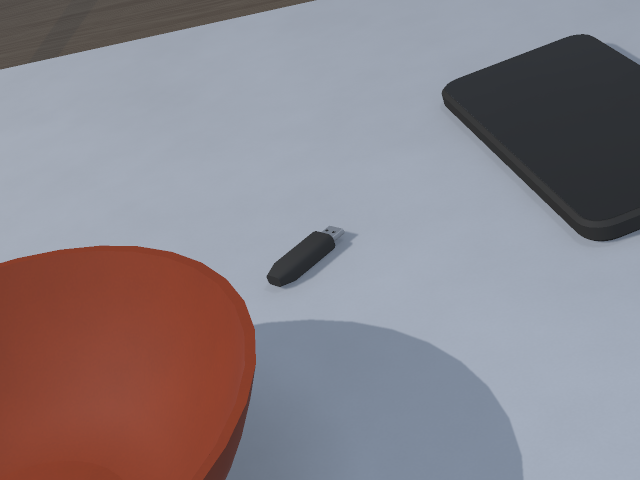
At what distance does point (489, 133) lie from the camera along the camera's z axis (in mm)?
460

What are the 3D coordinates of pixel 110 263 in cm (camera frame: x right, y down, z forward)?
(-6.7, 0.8, 37.2)

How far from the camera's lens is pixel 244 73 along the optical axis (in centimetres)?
61.3

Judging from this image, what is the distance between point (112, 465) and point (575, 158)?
19.7 centimetres

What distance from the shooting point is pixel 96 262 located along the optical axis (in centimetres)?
37.5

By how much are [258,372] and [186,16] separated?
269.7 cm

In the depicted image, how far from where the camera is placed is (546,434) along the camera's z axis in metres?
0.319

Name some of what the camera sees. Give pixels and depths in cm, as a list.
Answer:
- phone (563,129): 44.5 cm

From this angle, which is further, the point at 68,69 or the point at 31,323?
the point at 68,69

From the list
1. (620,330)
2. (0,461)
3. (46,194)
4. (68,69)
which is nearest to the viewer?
(620,330)

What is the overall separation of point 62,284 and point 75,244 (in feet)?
0.392

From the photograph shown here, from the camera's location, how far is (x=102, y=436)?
0.366 meters

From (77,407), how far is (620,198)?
19.2 centimetres

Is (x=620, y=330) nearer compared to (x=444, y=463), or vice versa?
(x=444, y=463)

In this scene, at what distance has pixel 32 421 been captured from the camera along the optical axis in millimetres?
377

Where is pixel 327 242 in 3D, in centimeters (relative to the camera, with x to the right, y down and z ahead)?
(0.3, 0.1, 42.9)

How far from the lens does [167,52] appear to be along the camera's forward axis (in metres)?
0.676

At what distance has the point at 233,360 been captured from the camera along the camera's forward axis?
32.1cm
